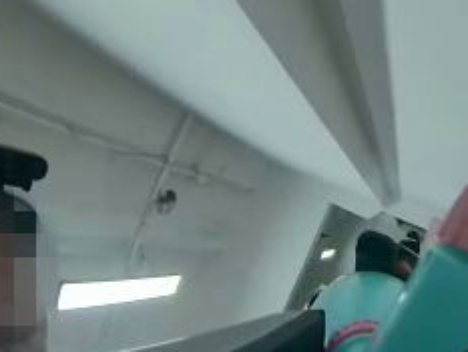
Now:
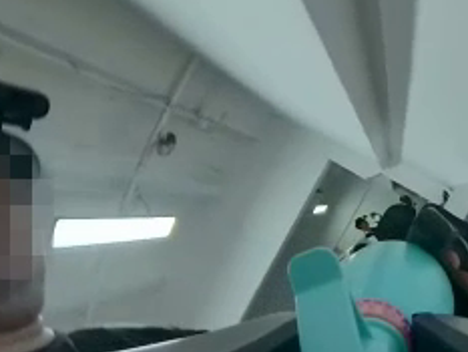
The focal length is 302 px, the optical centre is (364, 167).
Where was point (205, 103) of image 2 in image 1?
[202, 159]
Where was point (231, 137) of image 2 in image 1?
[231, 190]
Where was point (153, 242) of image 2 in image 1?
[160, 300]
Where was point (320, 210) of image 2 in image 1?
[327, 255]
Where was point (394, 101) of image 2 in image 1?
[384, 138]
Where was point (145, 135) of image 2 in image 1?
[145, 194]
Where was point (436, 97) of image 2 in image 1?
[422, 130]
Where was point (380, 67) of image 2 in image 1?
[364, 107]
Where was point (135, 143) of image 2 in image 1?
[136, 203]
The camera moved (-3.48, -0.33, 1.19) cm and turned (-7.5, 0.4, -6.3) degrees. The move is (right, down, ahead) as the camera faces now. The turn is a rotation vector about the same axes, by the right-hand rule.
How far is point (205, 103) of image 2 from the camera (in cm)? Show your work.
Match in image 1: (202, 159)
Lens distortion: too large to triangulate
Depth by eye ≈ 259.0 cm
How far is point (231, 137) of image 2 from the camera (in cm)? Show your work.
Match in image 1: (231, 190)
Lens distortion: too large to triangulate
Depth by eye ≈ 351.2 cm
